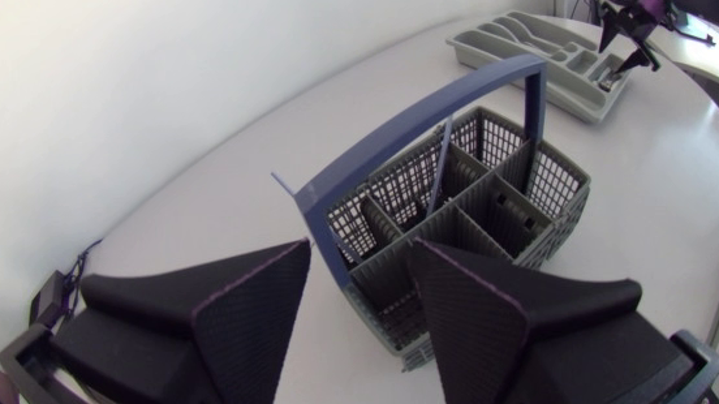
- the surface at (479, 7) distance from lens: 30.5 in.
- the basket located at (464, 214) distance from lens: 9.0 in.
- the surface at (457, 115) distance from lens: 18.1 in.
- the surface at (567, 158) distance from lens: 8.6 in.
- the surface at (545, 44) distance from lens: 20.2 in.
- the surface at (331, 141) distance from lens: 20.1 in.
